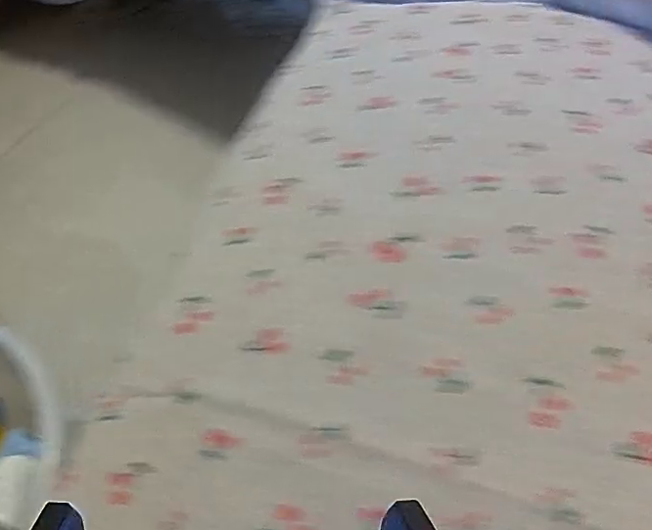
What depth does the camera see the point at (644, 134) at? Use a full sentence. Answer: The point at (644, 134) sits 278 millimeters from the camera.
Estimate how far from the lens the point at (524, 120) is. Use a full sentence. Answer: The distance from the camera to the point at (524, 120) is 293 millimeters.
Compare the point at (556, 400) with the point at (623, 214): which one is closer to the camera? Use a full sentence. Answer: Comparing the point at (556, 400) and the point at (623, 214), the smaller distance from the camera belongs to the point at (556, 400).
